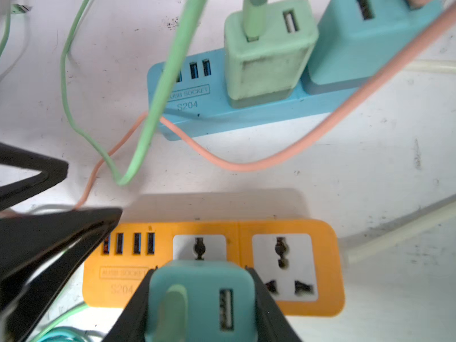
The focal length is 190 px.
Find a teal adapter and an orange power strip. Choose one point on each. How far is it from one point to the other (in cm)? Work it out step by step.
Teal adapter: at (201, 303), depth ≈ 7.0 cm
Orange power strip: at (115, 270), depth ≈ 12.6 cm
Gap across the image ≈ 5.8 cm
Depth gap = 12.6 - 7.0 = 5.6 cm
Straight-line distance = √(gap across the image² + depth gap²) = √(5.8² + 5.6²) = 8.1 cm
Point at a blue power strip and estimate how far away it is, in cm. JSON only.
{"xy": [199, 111], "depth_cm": 13.5}
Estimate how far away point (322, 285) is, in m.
0.107
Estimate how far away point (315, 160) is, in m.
0.148
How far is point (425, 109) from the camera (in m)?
0.143
